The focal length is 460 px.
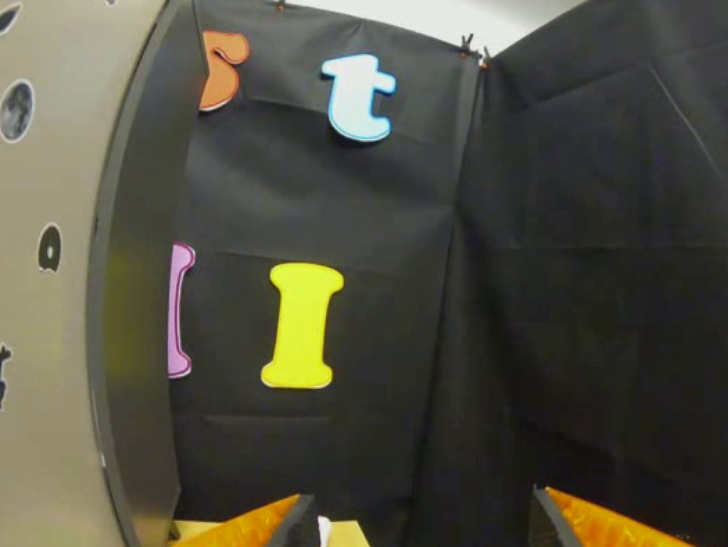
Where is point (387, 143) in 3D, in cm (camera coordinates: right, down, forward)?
(5.2, -36.2, 105.3)

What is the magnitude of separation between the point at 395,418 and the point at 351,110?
0.865 metres

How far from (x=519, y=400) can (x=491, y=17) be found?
1363 mm

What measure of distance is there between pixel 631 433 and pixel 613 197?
1.414 ft

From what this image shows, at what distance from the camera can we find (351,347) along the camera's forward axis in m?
1.019

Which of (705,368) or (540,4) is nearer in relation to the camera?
(705,368)

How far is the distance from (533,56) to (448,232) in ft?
1.828

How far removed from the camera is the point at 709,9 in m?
0.425

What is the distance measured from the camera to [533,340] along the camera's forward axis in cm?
79.9

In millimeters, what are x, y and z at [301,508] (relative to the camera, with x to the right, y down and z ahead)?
(-24, 92, 134)

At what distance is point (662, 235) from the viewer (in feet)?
1.771

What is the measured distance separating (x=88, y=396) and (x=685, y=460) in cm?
72.2

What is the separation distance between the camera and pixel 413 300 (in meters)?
1.086

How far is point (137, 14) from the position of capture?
34.5cm

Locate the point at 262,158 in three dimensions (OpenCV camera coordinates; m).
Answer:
(-0.224, -0.282, 0.927)

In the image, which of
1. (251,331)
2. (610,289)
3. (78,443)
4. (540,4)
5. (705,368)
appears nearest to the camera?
(78,443)

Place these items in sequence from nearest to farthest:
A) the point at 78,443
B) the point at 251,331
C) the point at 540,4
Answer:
1. the point at 78,443
2. the point at 251,331
3. the point at 540,4

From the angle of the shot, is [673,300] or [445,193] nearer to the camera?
[673,300]

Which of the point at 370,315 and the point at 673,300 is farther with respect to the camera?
the point at 370,315

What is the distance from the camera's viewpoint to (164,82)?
0.458 meters

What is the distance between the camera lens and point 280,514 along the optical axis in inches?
5.11

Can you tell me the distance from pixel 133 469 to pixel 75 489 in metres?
0.142

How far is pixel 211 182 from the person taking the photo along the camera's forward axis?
2.853 ft
